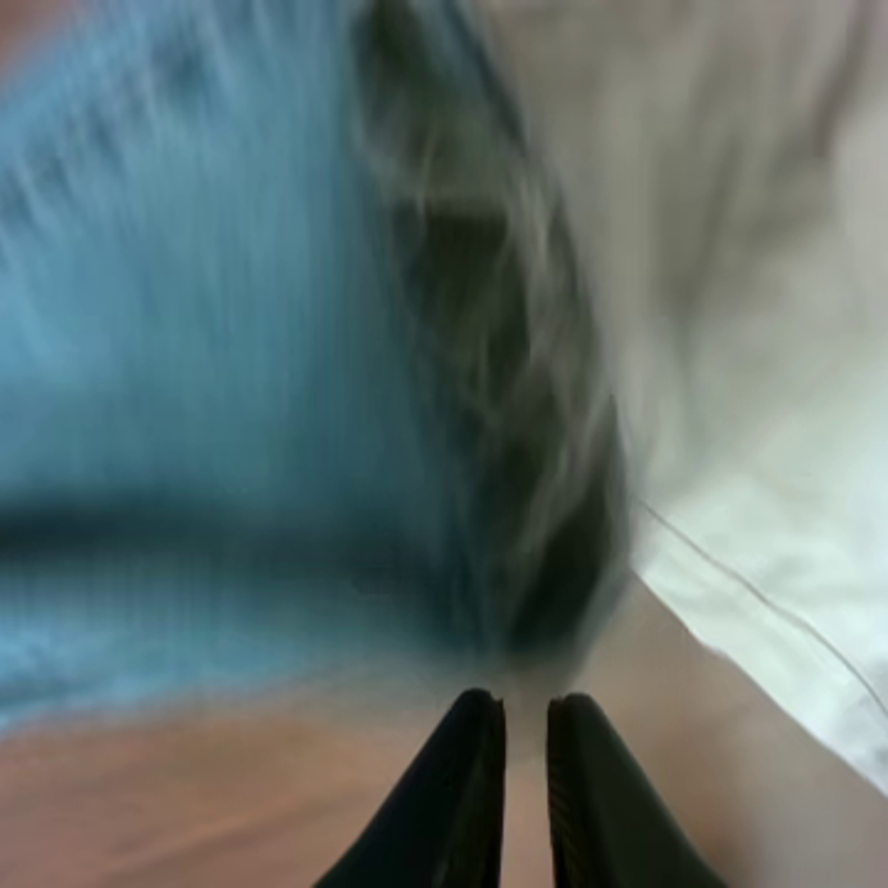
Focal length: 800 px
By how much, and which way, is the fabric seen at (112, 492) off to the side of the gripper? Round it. Left by 10cm.
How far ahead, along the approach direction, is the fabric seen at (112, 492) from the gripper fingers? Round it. 10cm.
